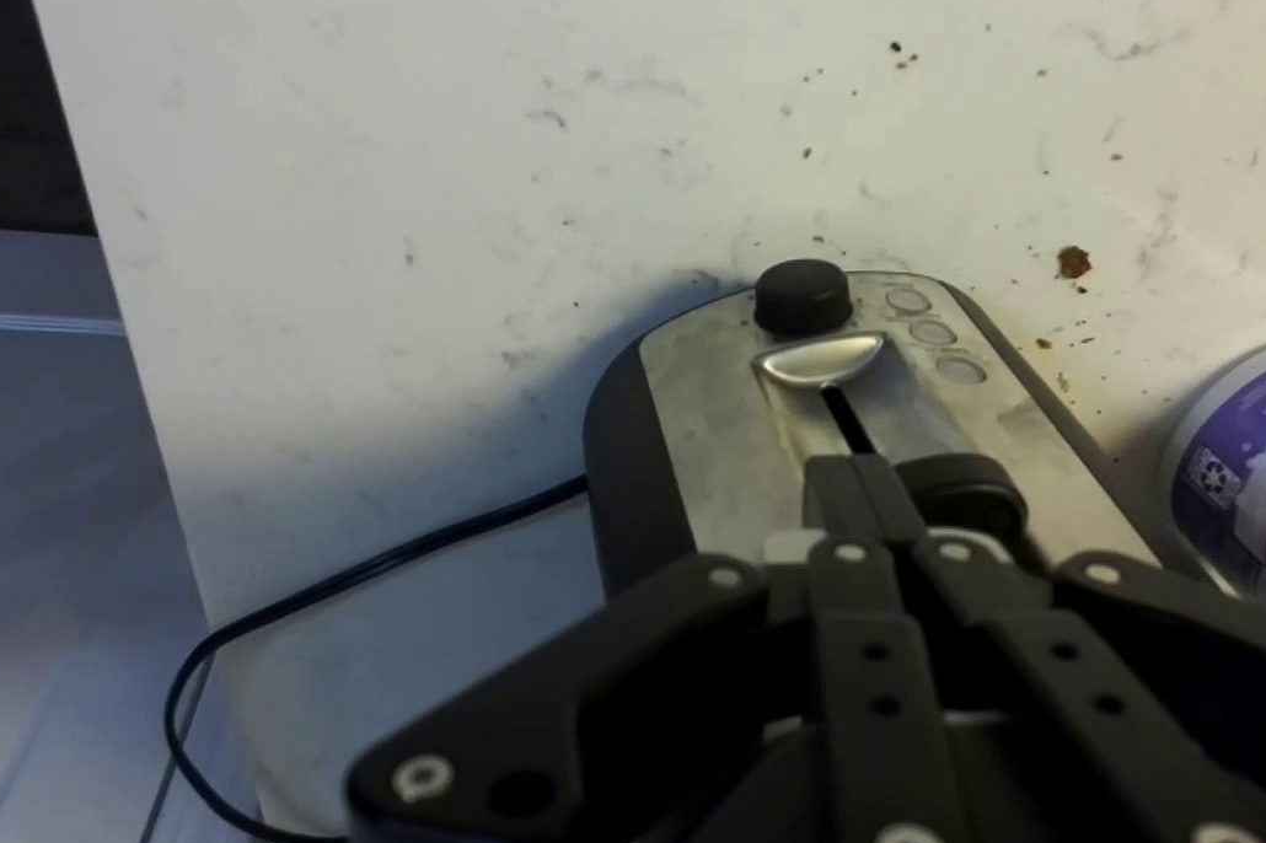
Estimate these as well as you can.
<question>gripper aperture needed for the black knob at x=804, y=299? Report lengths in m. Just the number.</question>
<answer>0.028</answer>
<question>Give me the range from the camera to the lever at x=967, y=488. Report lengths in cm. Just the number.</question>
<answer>20.3</answer>
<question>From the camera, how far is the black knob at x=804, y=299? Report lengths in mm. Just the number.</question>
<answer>256</answer>
